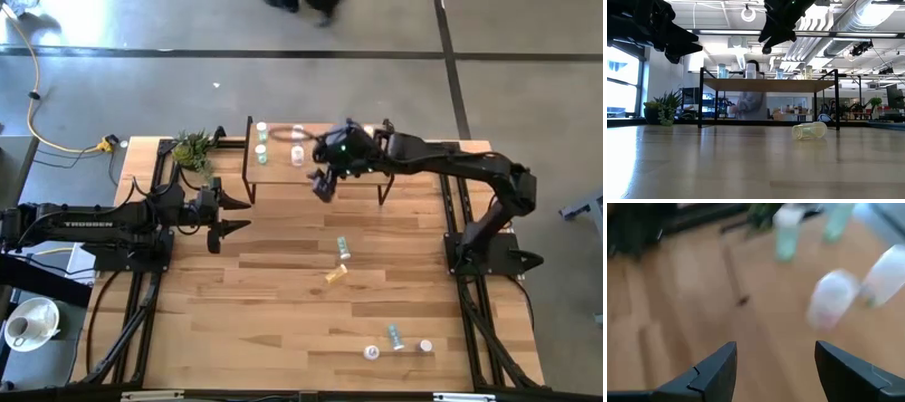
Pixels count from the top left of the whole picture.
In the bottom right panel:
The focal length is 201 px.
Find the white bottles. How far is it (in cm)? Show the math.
Location: (830, 297)
Opposite edges: (814, 288), (846, 310)
Apparent size = √((846 - 814)² + (310 - 288)²) = 39 px
Actual size ≈ 3.4 cm
Distance = focal length · actual size / apparent size = 201 · 3.4 / 39 = 17.5 cm
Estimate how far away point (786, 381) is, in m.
0.334
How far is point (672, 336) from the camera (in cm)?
37.4
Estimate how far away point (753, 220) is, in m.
0.455
